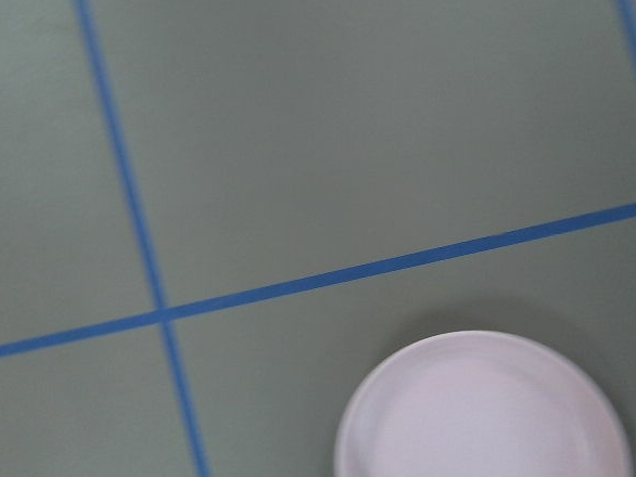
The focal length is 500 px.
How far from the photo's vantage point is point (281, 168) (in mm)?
385

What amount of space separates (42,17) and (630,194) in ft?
1.53

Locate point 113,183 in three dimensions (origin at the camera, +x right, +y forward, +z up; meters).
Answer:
(-0.160, 0.398, 0.043)

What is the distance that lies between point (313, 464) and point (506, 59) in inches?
13.20

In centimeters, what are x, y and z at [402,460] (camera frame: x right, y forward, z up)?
(6.2, 37.0, -16.4)

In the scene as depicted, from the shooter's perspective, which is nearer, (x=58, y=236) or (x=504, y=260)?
(x=504, y=260)

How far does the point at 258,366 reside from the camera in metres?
0.39

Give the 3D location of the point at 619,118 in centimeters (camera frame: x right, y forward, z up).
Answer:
(21.6, 36.0, 8.6)

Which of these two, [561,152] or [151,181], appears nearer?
[561,152]

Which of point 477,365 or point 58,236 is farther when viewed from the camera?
point 58,236

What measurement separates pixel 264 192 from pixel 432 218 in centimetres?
12.8

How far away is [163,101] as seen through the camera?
39.5 cm

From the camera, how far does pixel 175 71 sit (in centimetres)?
39.5

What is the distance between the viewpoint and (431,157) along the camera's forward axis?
0.37m

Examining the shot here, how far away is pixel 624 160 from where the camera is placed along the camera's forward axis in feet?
1.18

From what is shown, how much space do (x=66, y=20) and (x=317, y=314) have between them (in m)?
0.30

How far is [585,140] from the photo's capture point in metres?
0.36

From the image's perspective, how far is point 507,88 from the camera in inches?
14.52

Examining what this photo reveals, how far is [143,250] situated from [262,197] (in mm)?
102

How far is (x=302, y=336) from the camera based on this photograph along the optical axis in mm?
383

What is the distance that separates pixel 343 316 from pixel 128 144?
0.21m
